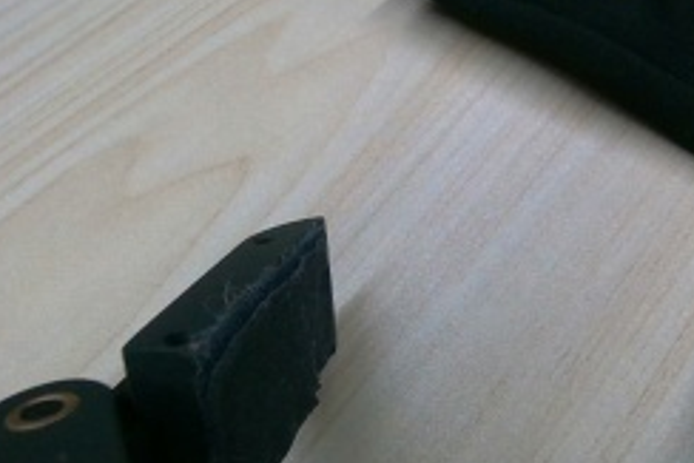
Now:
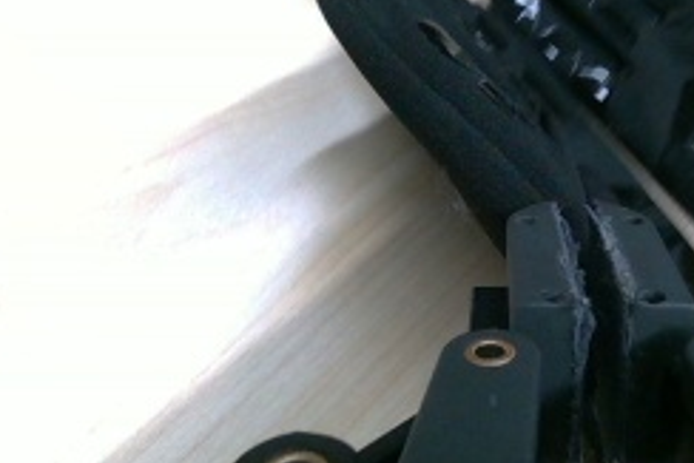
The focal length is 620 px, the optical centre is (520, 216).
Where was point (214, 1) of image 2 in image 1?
out of view
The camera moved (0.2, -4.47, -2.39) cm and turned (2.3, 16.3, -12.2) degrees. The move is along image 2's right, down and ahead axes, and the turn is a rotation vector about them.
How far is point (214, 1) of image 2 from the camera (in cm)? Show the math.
Same point in image 1: out of view, so can't triangulate
Depth ≈ 17.3 cm
